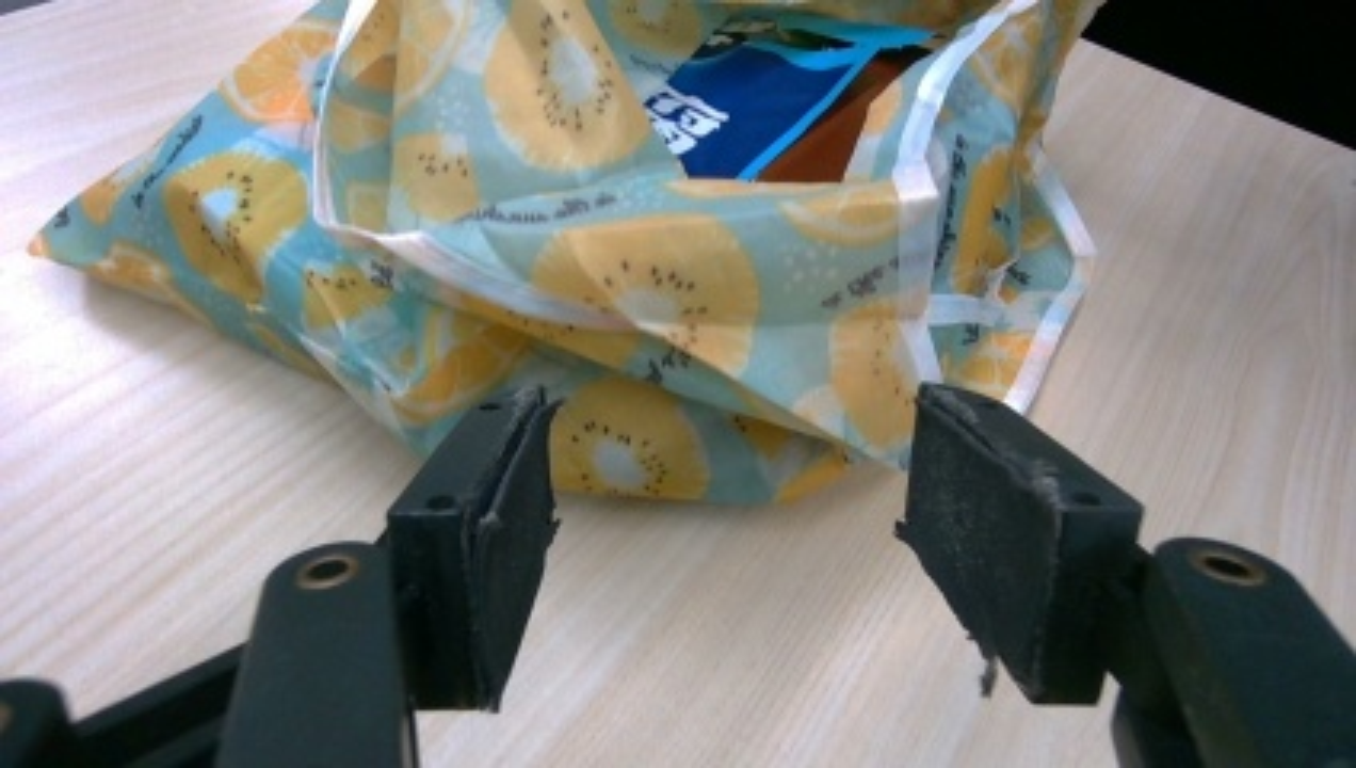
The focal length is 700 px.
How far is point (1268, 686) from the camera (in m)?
0.051
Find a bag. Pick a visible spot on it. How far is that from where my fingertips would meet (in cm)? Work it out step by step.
Where the fingertips would meet: pixel (737, 430), depth ≈ 11.4 cm
Bag: pixel (417, 209), depth ≈ 16.7 cm
Ahead = object depth - fingertip depth = 16.7 - 11.4 = 5.3 cm
Right of the fingertips ≈ -7.2 cm
Down from the fingertips ≈ -5.0 cm
Straight-line distance = sqrt(ahead^2 + right^2 + down^2) = sqrt(5.3^2 + (-7.2)^2 + (-5.0)^2) = 10.2 cm
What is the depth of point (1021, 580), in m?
0.077
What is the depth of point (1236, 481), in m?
0.236
